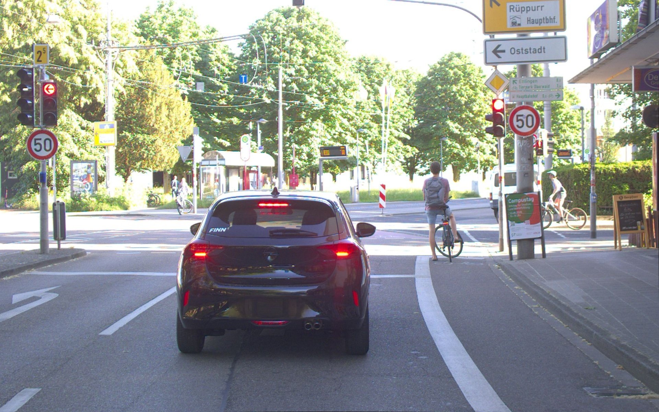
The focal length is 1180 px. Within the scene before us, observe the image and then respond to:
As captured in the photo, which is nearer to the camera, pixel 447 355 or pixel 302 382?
pixel 302 382

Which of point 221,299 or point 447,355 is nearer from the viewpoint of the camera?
point 221,299

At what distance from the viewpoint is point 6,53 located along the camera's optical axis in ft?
219

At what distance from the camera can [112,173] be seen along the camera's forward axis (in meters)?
69.4

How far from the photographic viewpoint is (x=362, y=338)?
998cm

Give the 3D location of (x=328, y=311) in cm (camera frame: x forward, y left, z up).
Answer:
(977, -1, -90)

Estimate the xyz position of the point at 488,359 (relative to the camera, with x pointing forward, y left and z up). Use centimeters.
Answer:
(1036, -142, -138)

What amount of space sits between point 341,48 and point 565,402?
72.2 meters

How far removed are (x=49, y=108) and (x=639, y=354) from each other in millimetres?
58449

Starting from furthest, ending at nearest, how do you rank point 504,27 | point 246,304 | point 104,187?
1. point 104,187
2. point 504,27
3. point 246,304

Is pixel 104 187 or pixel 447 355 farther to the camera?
pixel 104 187

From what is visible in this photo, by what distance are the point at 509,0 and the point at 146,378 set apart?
47.3 ft

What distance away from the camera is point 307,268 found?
992 cm

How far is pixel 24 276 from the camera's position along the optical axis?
707 inches

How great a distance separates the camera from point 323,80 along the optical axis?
77.5m

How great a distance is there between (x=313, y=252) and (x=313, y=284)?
0.28 m

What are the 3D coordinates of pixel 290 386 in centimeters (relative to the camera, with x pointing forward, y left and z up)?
(904, 28, -141)

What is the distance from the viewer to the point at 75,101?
6466cm

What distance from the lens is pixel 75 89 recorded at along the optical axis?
6335 centimetres

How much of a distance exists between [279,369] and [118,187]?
170 feet

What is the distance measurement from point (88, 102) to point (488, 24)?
49.4 meters

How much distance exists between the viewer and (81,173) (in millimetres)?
65482

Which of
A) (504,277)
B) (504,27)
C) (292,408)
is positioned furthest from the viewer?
(504,27)
